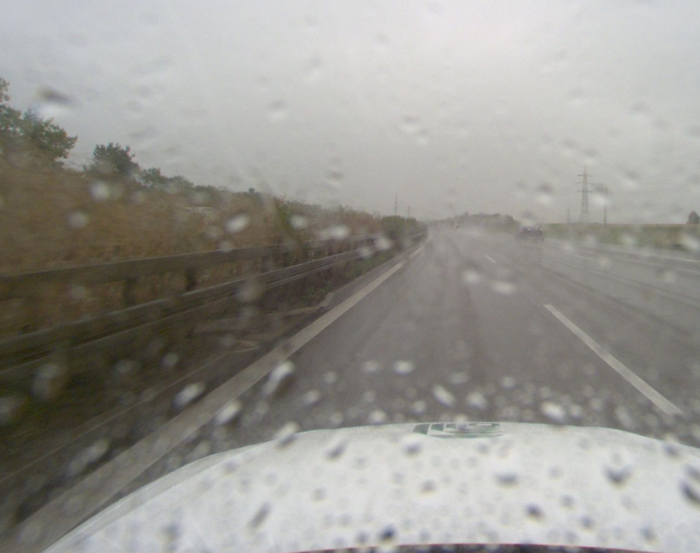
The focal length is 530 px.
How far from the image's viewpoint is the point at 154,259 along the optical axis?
21.6 ft

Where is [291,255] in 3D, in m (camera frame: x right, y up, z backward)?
(-1.03, 0.43, -10.66)

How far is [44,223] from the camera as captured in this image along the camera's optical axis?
4.81 meters

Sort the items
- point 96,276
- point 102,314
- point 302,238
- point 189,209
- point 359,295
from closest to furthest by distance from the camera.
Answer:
point 96,276 < point 102,314 < point 189,209 < point 302,238 < point 359,295

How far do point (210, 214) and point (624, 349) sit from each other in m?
8.09

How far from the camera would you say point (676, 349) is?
19.2 feet

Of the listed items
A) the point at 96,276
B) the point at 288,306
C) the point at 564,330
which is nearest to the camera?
the point at 96,276

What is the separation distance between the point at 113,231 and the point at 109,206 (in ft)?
0.99

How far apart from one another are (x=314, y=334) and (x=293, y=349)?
0.88 meters

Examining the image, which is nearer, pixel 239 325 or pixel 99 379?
pixel 99 379

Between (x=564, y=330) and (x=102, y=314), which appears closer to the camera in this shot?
(x=102, y=314)

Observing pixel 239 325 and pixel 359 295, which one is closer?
pixel 239 325

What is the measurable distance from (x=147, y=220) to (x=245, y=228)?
4027mm

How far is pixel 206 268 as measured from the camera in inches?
318

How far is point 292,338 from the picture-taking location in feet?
25.1

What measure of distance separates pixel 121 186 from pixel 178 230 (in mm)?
1431

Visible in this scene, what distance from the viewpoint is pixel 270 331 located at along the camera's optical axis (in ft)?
32.4

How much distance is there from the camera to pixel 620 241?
1573 inches

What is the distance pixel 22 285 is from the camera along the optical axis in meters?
4.68

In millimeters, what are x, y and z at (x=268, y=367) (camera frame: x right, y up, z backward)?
(-817, -957, -6237)

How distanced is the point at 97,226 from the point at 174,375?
5.55ft

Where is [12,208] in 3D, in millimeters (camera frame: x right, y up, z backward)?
(-2583, 564, -4744)

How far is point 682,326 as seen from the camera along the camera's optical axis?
281 inches
